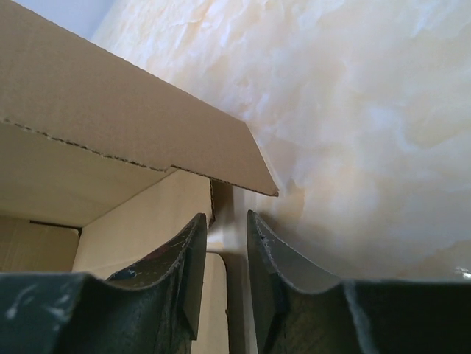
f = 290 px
In the left-right direction, the box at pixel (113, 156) is displaced from the claw by 3.3 centimetres to the left.
